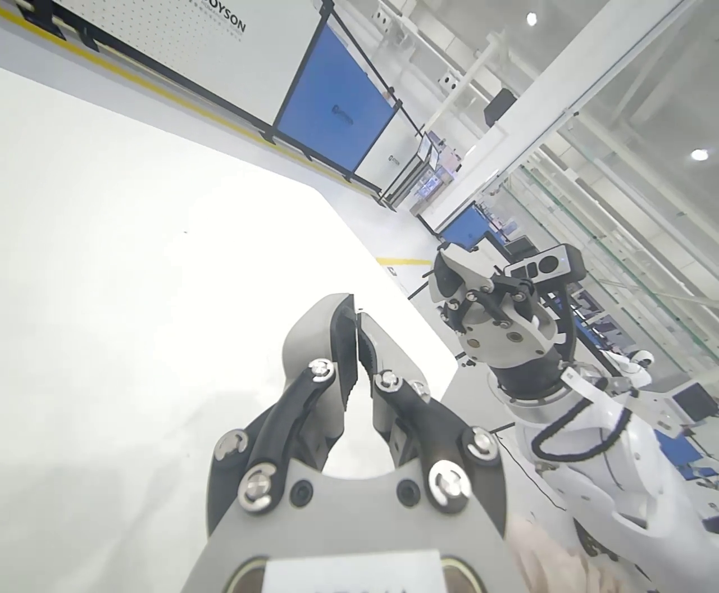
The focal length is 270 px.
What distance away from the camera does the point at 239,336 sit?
0.256 metres

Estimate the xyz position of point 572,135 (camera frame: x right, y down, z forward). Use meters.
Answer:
(3.276, -2.709, 3.788)

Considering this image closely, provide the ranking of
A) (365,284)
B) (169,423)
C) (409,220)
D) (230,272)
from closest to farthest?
(169,423), (230,272), (365,284), (409,220)

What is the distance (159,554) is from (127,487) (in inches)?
1.63

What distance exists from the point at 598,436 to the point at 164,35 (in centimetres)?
240.1

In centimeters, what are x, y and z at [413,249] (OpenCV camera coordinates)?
(69.0, -76.3, 305.3)

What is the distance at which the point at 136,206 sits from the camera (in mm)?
266

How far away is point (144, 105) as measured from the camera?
131.3 cm

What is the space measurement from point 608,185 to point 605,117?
982 mm

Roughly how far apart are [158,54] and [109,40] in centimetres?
25.5

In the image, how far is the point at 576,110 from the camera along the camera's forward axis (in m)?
2.668

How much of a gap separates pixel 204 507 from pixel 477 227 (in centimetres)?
426.7

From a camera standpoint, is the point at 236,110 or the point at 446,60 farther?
the point at 446,60

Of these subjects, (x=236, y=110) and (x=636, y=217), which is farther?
(x=636, y=217)

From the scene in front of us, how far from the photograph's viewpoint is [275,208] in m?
0.459

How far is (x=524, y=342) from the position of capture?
20.9 centimetres

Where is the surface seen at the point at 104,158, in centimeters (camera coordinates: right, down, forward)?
(-27.9, -17.1, 27.4)

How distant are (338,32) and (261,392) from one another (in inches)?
110.36

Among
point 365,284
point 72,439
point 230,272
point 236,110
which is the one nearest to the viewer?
point 72,439

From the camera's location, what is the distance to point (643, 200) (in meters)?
3.504

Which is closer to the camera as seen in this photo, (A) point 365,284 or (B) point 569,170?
(A) point 365,284

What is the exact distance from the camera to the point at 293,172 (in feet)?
6.743

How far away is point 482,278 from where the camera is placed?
20.8 cm
